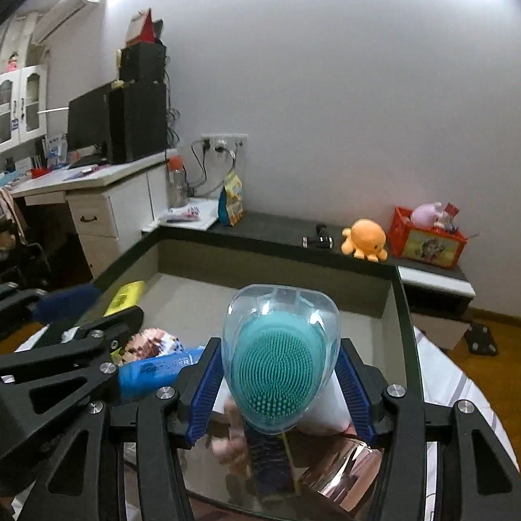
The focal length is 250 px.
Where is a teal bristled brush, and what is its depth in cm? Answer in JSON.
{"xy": [273, 371], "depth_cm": 9.0}
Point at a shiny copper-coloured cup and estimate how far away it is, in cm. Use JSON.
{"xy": [341, 471], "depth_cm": 10.2}
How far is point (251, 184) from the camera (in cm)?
114.7
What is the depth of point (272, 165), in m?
1.074
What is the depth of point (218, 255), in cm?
27.4
